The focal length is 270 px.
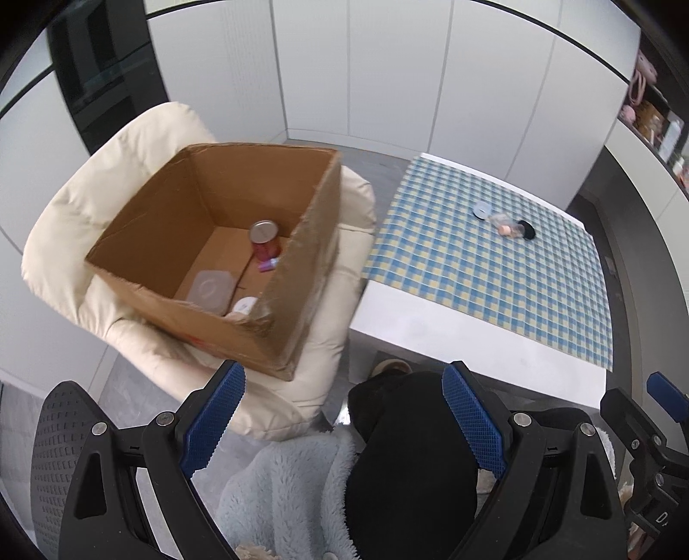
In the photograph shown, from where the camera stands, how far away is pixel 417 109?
1.066 meters

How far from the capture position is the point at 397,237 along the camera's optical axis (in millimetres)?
468

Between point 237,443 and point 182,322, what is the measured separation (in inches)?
24.66

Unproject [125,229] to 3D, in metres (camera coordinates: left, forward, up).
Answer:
(0.332, 0.295, 0.095)

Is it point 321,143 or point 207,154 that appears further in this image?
point 321,143

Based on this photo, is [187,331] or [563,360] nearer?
[187,331]

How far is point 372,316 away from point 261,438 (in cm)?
23.2

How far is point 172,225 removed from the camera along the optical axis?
15.86 inches

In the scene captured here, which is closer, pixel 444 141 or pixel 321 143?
pixel 444 141

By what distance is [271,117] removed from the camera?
125.6 centimetres

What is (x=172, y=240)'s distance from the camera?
0.413 metres

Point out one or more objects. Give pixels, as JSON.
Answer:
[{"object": "cream padded chair", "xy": [65, 233]}, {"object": "pale blue fleece", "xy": [293, 496]}]

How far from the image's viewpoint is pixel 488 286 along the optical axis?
419 millimetres

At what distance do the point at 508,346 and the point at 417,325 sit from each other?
16.3 centimetres

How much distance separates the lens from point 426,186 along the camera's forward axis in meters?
0.551

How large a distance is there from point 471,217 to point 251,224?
1.516ft

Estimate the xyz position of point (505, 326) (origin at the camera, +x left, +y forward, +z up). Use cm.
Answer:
(-27.1, 38.1, -5.8)

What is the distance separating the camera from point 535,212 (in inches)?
20.77
